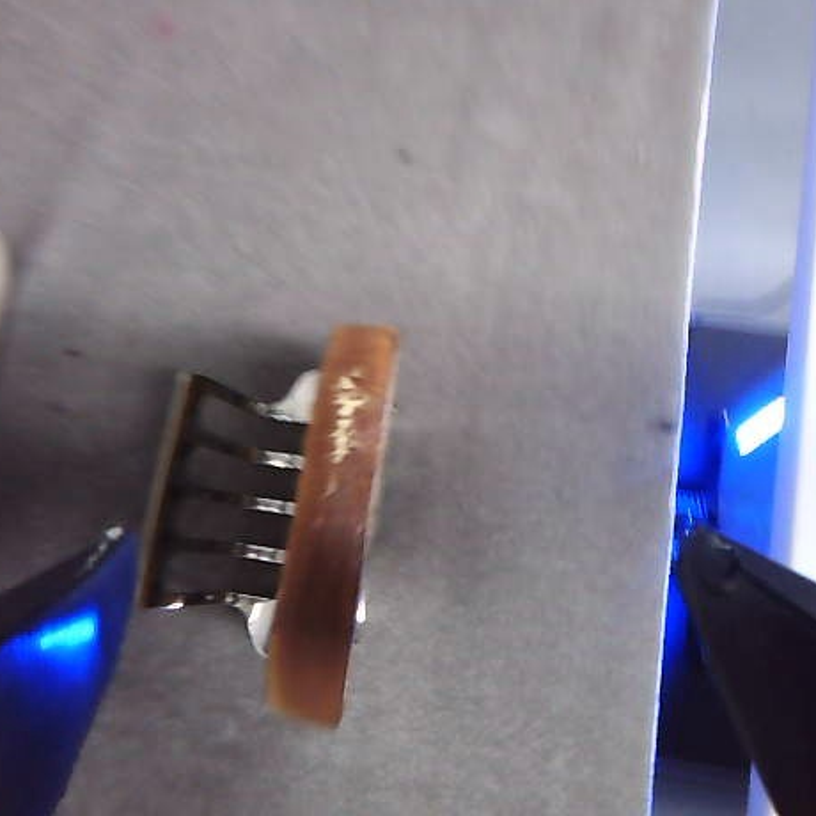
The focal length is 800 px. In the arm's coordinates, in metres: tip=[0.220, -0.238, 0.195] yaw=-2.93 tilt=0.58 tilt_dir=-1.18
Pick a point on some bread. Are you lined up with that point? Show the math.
Bread: at (339, 513)
Spot straight below the gripper: (472, 559)
Gap right in the image ≈ -0.022 m
Gap up in the image ≈ 0.010 m
Image right, in the arm's axes = (cos(yaw), sin(yaw)) = (cos(-2.93), sin(-2.93)) = (-0.978, -0.210)
Image up, in the arm's axes = (-sin(yaw), cos(yaw)) = (0.210, -0.978)
Move = gap right * image right + gap up * image up = -0.022 * (-0.978, -0.210) + 0.010 * (0.210, -0.978) = (0.024, -0.005) m
Goal = tip + move = (0.220, -0.238) + (0.024, -0.005) = (0.244, -0.243) m
Length of the move = sqrt(0.024^2 + (-0.005)^2) = 0.025 m
Lined up (within 0.02 m)? 0.025 >= 0.02, so no
